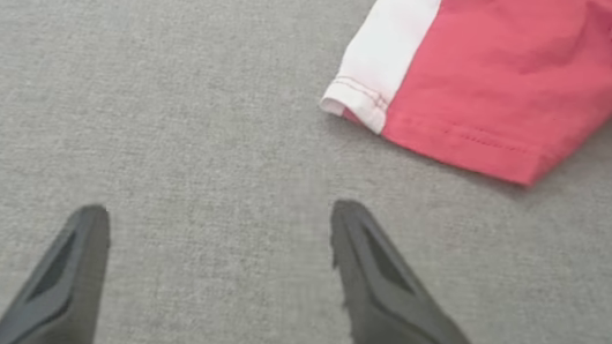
- The surface at 181,76 and the surface at 25,333: distance?
- About 19.2 cm.
- What is the distance between the camera and the surface at 441,97?
- About 25.0 cm.
- Between the surface at 569,17 and the surface at 25,333, what's closest to the camera?
- The surface at 25,333.
- Please compute the straight-line distance between the surface at 402,304 and the surface at 441,97.
- About 18.1 cm.
- Estimate the distance from the camera to the surface at 181,76.
- About 25.1 cm.
- Which one is deeper in the image, the surface at 596,263 or the surface at 577,161?
- The surface at 577,161.
- depth of the surface at 402,304
- About 8.2 cm.
- Any idea how far the surface at 577,161 is from the surface at 596,263?
- About 5.7 cm.
